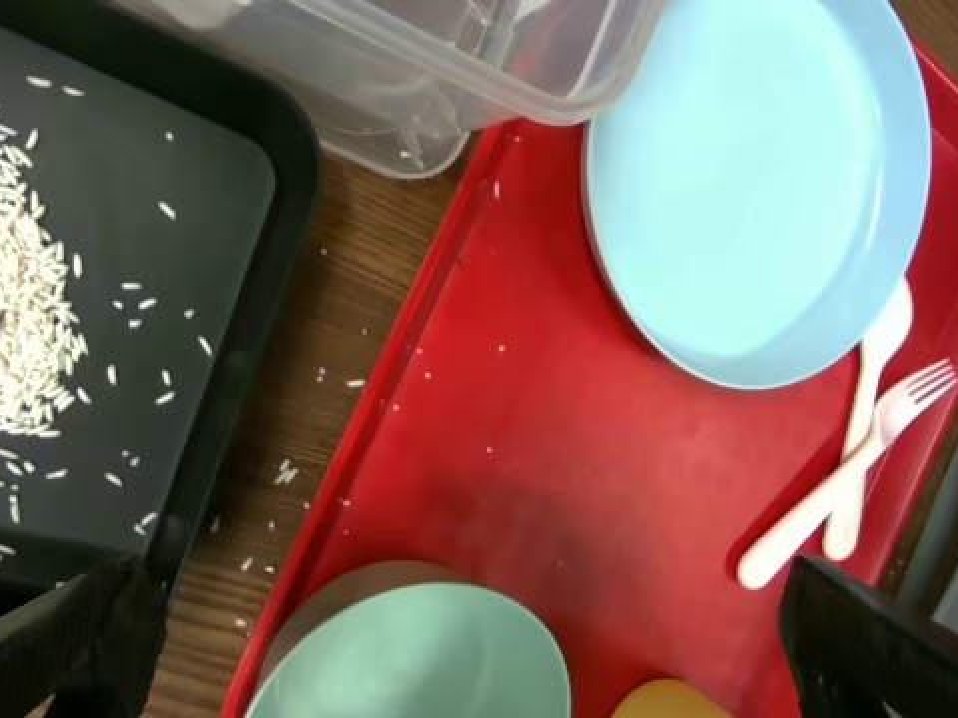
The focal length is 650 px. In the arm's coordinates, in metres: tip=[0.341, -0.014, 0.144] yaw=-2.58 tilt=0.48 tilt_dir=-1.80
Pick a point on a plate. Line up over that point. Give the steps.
Plate: pixel (757, 168)
Spot straight below the gripper: (323, 400)
Error right in the picture ≈ 0.191 m
Error up in the picture ≈ 0.096 m
Picture right, in the arm's axes = (cos(yaw), sin(yaw)) = (cos(-2.58), sin(-2.58)) = (-0.846, -0.533)
Picture up, in the arm's axes = (-sin(yaw), cos(yaw)) = (0.533, -0.846)
Move = error right × picture right + error up × picture up = 0.191 × (-0.846, -0.533) + 0.096 × (0.533, -0.846) = (-0.110, -0.183) m
Target = tip + move = (0.341, -0.014) + (-0.110, -0.183) = (0.231, -0.197) m
Distance to move = √((-0.110)² + (-0.183)²) = 0.214 m
Lined up before the move (within 0.02 m)? 0.214 ≥ 0.02, so no
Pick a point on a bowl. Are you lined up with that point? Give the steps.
Bowl: pixel (406, 645)
Spot straight below the gripper: (323, 400)
Error right in the picture ≈ 0.030 m
Error up in the picture ≈ -0.100 m
Picture right, in the arm's axes = (cos(yaw), sin(yaw)) = (cos(-2.58), sin(-2.58)) = (-0.846, -0.533)
Picture up, in the arm's axes = (-sin(yaw), cos(yaw)) = (0.533, -0.846)
Move = error right × picture right + error up × picture up = 0.030 × (-0.846, -0.533) + (-0.100) × (0.533, -0.846) = (-0.079, 0.069) m
Target = tip + move = (0.341, -0.014) + (-0.079, 0.069) = (0.262, 0.055) m
Distance to move = √((-0.079)² + 0.069²) = 0.105 m
Lined up (within 0.02 m)? 0.105 ≥ 0.02, so no
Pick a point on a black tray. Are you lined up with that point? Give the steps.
Black tray: pixel (234, 172)
Spot straight below the gripper: (323, 400)
Error right in the picture ≈ -0.029 m
Error up in the picture ≈ 0.080 m
Picture right, in the arm's axes = (cos(yaw), sin(yaw)) = (cos(-2.58), sin(-2.58)) = (-0.846, -0.533)
Picture up, in the arm's axes = (-sin(yaw), cos(yaw)) = (0.533, -0.846)
Move = error right × picture right + error up × picture up = -0.029 × (-0.846, -0.533) + 0.080 × (0.533, -0.846) = (0.067, -0.052) m
Target = tip + move = (0.341, -0.014) + (0.067, -0.052) = (0.408, -0.066) m
Distance to move = √(0.067² + (-0.052)²) = 0.085 m
Lined up (within 0.02 m)? 0.085 ≥ 0.02, so no
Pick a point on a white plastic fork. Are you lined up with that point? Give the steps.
White plastic fork: pixel (903, 401)
Spot straight below the gripper: (323, 400)
Error right in the picture ≈ 0.294 m
Error up in the picture ≈ -0.015 m
Picture right, in the arm's axes = (cos(yaw), sin(yaw)) = (cos(-2.58), sin(-2.58)) = (-0.846, -0.533)
Picture up, in the arm's axes = (-sin(yaw), cos(yaw)) = (0.533, -0.846)
Move = error right × picture right + error up × picture up = 0.294 × (-0.846, -0.533) + (-0.015) × (0.533, -0.846) = (-0.257, -0.144) m
Target = tip + move = (0.341, -0.014) + (-0.257, -0.144) = (0.084, -0.158) m
Distance to move = √((-0.257)² + (-0.144)²) = 0.295 m
Lined up (within 0.02 m)? 0.295 ≥ 0.02, so no
